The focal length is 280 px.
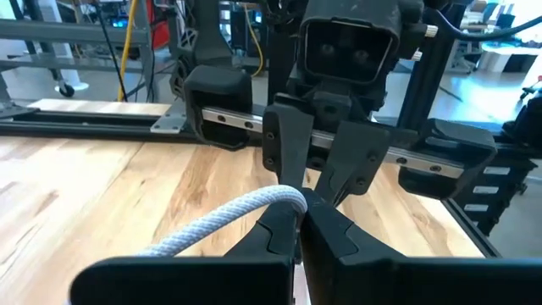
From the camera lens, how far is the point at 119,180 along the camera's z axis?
16.05 inches

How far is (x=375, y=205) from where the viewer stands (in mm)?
384

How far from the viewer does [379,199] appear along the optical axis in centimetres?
39.9

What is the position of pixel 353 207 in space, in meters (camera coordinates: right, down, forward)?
(0.111, 0.074, 0.379)

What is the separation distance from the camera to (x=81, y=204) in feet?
1.16

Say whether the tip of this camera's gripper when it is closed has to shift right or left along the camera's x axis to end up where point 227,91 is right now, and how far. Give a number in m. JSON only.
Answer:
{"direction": "left", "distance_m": 0.044}

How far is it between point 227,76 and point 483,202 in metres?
0.55

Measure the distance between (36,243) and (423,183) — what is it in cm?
39.0

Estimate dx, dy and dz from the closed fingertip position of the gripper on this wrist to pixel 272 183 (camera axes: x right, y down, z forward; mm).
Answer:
(-12, 26, 315)

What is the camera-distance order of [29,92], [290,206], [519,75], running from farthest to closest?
[519,75]
[29,92]
[290,206]

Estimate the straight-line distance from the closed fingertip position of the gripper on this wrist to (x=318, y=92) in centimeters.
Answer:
10.7

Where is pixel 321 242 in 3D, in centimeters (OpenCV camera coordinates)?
(1.3, 2.3, 7.2)

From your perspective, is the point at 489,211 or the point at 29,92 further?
the point at 29,92

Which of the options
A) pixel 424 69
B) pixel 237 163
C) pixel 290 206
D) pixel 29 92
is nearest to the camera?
pixel 290 206

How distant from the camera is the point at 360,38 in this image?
0.17m

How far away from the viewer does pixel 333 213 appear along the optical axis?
82mm

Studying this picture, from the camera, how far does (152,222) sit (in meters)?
0.34

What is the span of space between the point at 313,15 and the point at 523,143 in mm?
528

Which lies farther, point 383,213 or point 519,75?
point 519,75

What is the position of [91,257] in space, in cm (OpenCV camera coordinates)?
(-19.3, 10.8, 28.6)

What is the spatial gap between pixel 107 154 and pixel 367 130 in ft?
1.44

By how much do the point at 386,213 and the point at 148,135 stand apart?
41.2cm

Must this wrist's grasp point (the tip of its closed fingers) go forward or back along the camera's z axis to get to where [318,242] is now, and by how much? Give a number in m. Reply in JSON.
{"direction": "back", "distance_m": 0.035}

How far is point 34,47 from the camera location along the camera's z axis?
245.6 centimetres

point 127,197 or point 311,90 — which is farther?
point 127,197

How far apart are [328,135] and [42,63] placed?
2.93 meters

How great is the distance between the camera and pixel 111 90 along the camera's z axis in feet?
8.95
